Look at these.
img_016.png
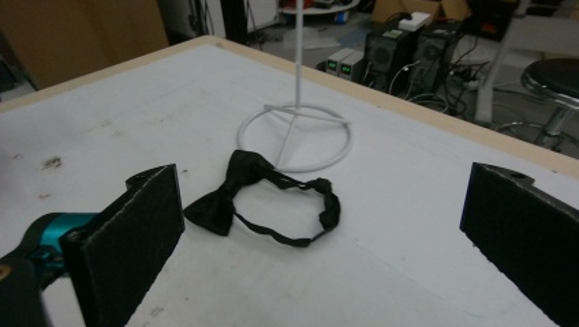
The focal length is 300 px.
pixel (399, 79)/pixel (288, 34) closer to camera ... Pixel (399, 79).
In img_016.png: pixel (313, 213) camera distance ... 10.6 inches.
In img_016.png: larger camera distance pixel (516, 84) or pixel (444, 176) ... Pixel (516, 84).
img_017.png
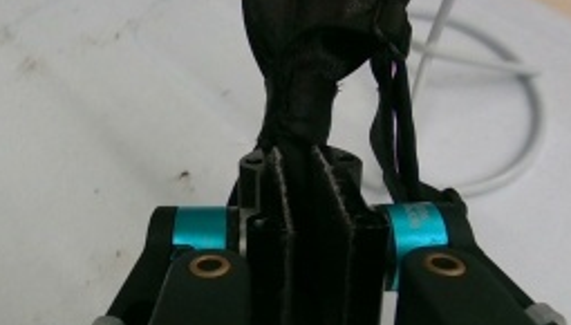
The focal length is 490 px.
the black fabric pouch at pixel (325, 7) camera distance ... 3.7 inches.
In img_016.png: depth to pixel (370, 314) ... 8.0 inches.
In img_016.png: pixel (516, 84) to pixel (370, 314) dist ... 85.0 inches.
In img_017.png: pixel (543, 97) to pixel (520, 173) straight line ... 2.1 inches.
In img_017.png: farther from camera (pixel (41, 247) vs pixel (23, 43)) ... Pixel (23, 43).
